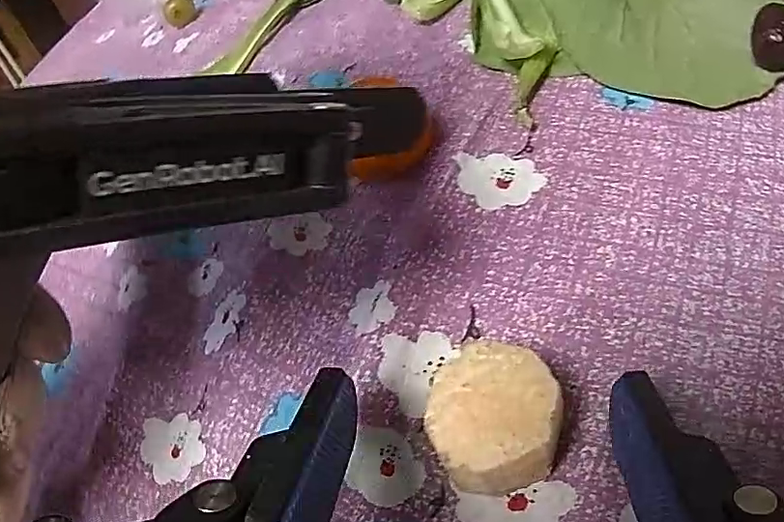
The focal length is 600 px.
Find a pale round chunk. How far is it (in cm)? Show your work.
Location: (493, 418)
Edges: (480, 494), (508, 342)
Size in the image = √((508 - 480)² + (494 - 342)²) = 155 px
Physical size ≈ 3.2 cm
Depth = focal length · physical size / size in the image = 600 · 3.2 / 155 = 12.4 cm
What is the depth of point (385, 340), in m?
0.148
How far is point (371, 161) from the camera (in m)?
0.182
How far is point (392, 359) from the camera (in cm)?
14.4
